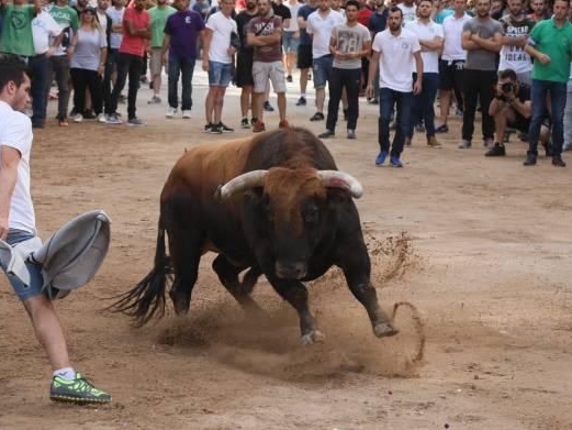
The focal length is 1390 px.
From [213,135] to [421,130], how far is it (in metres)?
3.03

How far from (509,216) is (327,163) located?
15.8 feet

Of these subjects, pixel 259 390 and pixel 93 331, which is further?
pixel 93 331

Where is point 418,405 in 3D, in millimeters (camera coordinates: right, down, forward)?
(647, 926, 6814)

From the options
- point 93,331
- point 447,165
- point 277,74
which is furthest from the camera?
point 277,74

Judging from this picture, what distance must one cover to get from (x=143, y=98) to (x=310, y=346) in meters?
17.7

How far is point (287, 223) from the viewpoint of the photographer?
7.74 metres

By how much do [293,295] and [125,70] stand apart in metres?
13.2

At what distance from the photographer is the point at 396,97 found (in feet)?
52.7

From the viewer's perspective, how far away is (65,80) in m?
20.2

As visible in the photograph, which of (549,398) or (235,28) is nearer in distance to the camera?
(549,398)

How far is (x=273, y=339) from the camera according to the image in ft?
27.5

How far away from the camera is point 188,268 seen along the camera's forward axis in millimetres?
8901

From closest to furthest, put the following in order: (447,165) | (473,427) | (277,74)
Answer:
(473,427)
(447,165)
(277,74)

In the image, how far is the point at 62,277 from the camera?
21.8 feet

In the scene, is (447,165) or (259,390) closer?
(259,390)

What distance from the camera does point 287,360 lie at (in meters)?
7.78

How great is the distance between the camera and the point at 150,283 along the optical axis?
8935 millimetres

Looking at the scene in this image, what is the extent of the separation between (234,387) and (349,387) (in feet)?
1.96

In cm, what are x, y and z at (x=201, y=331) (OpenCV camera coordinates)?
(-52, 71, 854)

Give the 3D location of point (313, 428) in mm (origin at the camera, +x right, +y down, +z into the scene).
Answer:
(125, 968, 6340)

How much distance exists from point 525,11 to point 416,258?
9735mm

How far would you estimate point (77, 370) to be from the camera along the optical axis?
755cm
